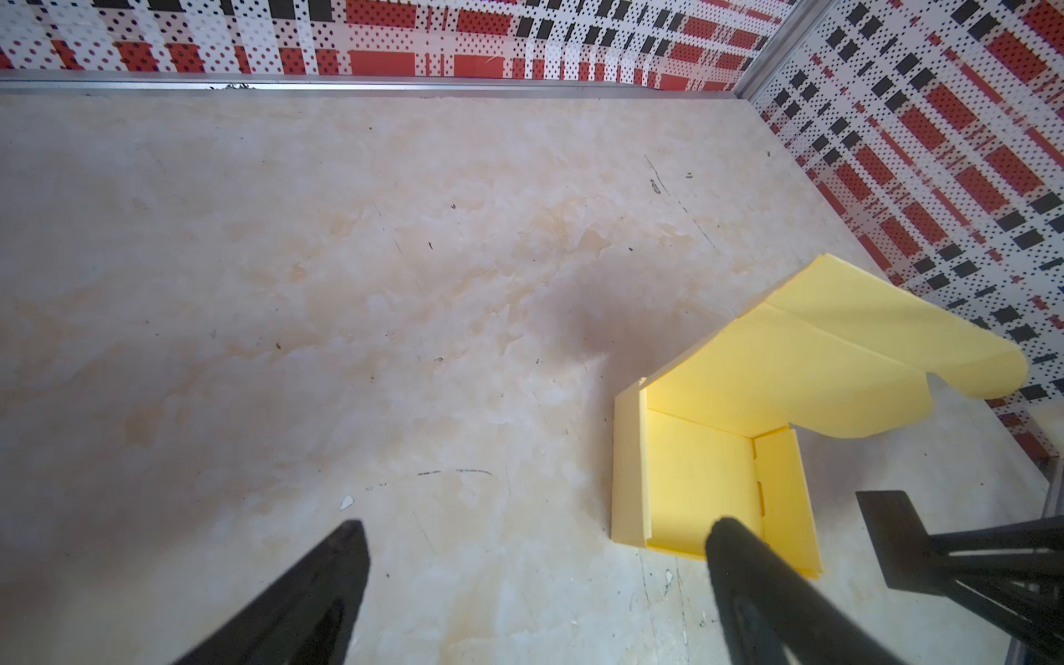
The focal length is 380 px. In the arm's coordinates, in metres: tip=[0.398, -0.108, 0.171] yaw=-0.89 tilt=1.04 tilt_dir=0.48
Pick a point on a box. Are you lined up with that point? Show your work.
Box: at (825, 358)
Spot straight below the gripper: (448, 560)
Gap right in the picture ≈ 0.201 m
Gap up in the picture ≈ 0.099 m
Picture right, in the arm's axes = (cos(yaw), sin(yaw)) = (cos(-0.89), sin(-0.89)) = (0.629, -0.777)
Picture up, in the arm's axes = (-sin(yaw), cos(yaw)) = (0.777, 0.629)
Move = gap right * picture right + gap up * picture up = 0.201 * (0.629, -0.777) + 0.099 * (0.777, 0.629) = (0.203, -0.094) m
New position = tip + move = (0.398, -0.108) + (0.203, -0.094) = (0.601, -0.202) m
Distance to move = sqrt(0.203^2 + (-0.094)^2) = 0.224 m
Lined up (within 0.02 m)? 0.224 >= 0.02, so no
